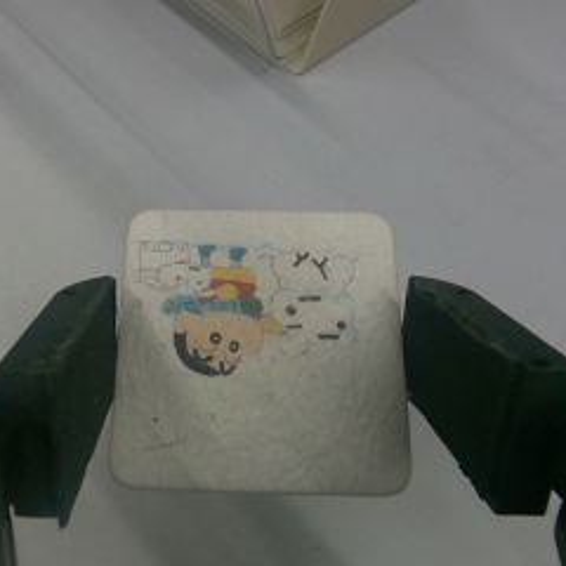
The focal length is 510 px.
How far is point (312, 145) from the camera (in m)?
0.210
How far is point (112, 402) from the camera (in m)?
0.087
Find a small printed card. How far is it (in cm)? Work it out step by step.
Pixel: (260, 406)
Edge pixels: (122, 350), (400, 354)
Size in pixels = sqrt((400 - 122)**2 + (354 - 350)**2) = 278 px
Physical size ~ 4.8 cm
Distance from the camera = focal length * physical size / size in pixels = 510 * 4.8 / 278 = 8.8 cm
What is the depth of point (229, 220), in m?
0.095
